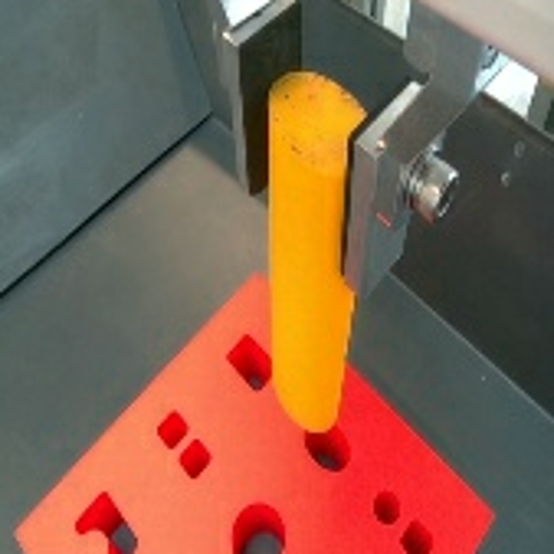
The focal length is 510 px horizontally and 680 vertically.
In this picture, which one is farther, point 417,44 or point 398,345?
point 398,345

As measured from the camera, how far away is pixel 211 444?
14.18 inches

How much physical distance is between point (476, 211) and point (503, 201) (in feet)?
0.075

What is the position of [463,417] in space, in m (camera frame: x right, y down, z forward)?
(0.155, 0.088, 0.415)

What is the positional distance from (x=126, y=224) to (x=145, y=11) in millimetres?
179

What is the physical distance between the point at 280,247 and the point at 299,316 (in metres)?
0.019

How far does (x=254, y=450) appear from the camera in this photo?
0.357 m

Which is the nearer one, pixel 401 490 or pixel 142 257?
pixel 401 490

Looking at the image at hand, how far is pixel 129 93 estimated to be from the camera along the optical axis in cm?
55.5

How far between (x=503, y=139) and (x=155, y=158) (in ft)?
1.181

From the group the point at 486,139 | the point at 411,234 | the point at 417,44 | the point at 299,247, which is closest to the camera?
the point at 417,44

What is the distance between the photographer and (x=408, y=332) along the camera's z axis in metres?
0.455

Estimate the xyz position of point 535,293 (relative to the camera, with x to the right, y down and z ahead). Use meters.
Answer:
(0.195, 0.009, 0.379)

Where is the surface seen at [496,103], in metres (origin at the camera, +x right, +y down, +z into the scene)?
(0.151, -0.089, 0.351)

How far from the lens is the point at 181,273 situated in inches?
19.54

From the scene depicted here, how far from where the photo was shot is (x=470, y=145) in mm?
372

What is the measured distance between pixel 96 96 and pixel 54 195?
0.293 ft

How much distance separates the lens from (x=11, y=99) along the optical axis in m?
0.501

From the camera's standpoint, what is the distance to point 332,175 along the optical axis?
0.126 metres

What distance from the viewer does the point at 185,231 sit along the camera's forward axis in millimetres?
522

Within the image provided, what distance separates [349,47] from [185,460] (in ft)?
0.928

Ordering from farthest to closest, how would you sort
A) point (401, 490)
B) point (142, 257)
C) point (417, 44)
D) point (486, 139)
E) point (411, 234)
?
point (142, 257) > point (411, 234) > point (486, 139) > point (401, 490) > point (417, 44)

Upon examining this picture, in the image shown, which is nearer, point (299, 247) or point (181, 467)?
point (299, 247)
